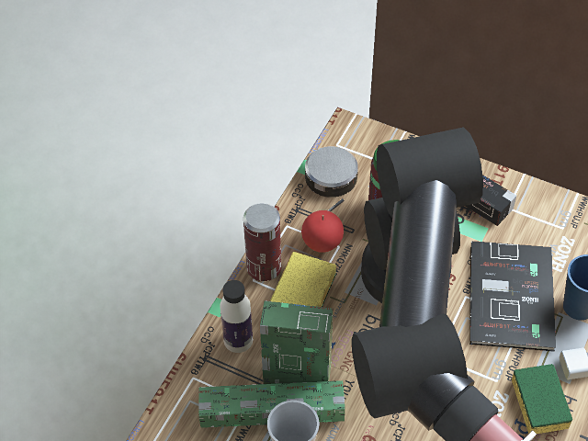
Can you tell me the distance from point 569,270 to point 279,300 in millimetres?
419

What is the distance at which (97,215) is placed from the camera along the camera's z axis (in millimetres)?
2638

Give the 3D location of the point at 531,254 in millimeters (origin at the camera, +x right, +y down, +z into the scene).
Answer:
(363, 53, 1704)

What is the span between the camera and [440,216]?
1385 millimetres

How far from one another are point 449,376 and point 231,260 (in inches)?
51.92

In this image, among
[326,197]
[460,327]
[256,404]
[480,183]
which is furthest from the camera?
[326,197]

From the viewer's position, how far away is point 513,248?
1.71 meters

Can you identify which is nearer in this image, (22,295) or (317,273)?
(317,273)

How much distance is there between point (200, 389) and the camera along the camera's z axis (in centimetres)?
154.0

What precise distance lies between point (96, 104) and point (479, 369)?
1.56 m

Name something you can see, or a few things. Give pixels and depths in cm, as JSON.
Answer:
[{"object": "bottle", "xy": [236, 317], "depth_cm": 154.0}, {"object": "book", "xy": [512, 296], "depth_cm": 165.9}]

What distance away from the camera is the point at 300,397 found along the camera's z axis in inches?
60.31

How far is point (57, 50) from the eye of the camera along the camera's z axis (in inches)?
116.88

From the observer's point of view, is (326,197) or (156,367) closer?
(326,197)

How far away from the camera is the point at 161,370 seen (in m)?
2.39

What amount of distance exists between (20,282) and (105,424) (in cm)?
42.0

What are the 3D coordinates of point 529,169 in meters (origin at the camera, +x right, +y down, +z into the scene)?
(0.439, -0.095, 2.073)

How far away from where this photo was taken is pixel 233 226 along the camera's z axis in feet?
8.58
